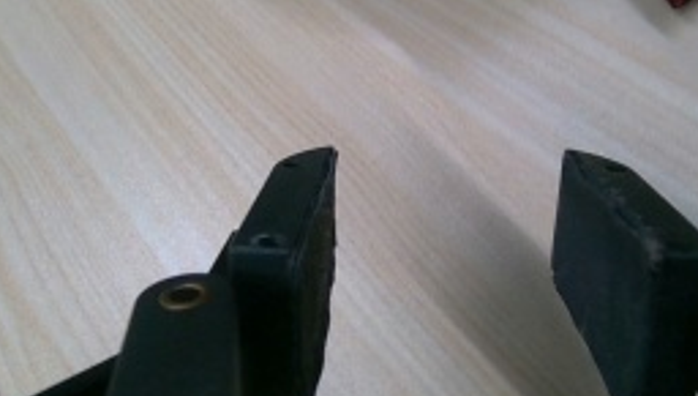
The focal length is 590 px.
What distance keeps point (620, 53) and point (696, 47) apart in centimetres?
1.7

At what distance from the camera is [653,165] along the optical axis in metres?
0.127

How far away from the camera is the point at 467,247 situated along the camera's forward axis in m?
0.136

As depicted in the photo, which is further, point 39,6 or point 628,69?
point 39,6

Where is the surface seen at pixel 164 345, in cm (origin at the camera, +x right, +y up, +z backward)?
(-1.9, -1.5, -6.3)

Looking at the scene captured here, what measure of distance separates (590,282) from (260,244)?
48 millimetres

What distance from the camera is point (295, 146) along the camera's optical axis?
0.156m

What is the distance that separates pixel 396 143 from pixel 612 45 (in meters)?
0.058

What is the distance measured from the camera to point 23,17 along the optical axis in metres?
0.202

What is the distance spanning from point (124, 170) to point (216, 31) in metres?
0.048

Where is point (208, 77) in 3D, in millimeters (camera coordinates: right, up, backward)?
(-40, 35, -171)

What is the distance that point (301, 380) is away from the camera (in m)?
0.078

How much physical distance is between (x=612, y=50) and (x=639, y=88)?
0.46 inches

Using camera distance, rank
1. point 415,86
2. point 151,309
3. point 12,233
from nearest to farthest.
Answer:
point 151,309 → point 415,86 → point 12,233

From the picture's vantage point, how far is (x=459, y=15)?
5.97 inches

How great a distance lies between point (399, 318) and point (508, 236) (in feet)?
0.102

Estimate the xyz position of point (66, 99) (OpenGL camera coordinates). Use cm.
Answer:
(-8.7, 3.1, -18.6)

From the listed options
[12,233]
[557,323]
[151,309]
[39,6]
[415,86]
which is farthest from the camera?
[39,6]

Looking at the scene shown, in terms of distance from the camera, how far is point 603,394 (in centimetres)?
11.9

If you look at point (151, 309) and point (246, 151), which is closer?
point (151, 309)

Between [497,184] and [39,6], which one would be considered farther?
[39,6]

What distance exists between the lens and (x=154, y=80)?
0.581 feet

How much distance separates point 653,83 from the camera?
132mm
